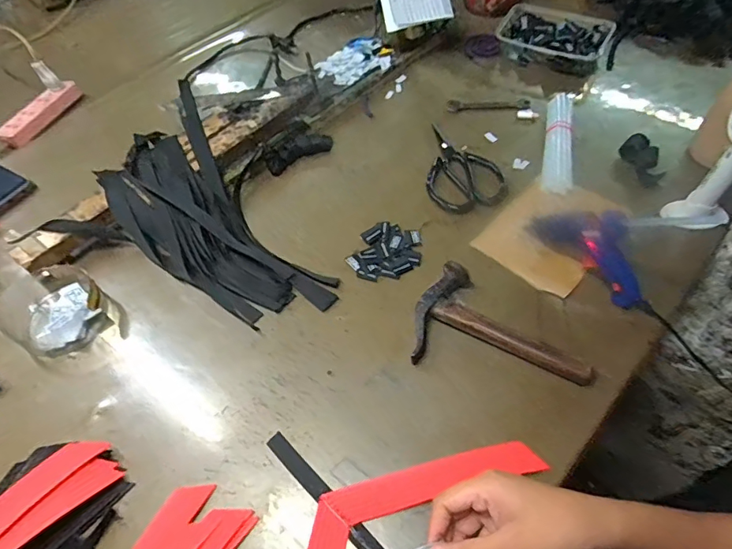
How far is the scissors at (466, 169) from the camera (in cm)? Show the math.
Edge pixels: (432, 125), (503, 200)
Real span parallel to the image plane ≈ 14.2 cm
Span in pixels = √((503 - 432)² + (200 - 125)²) = 103 px
Focal length ≈ 470 px
Depth = focal length × real span / span in pixels = 470 × 14.2 / 103 = 64.8 cm
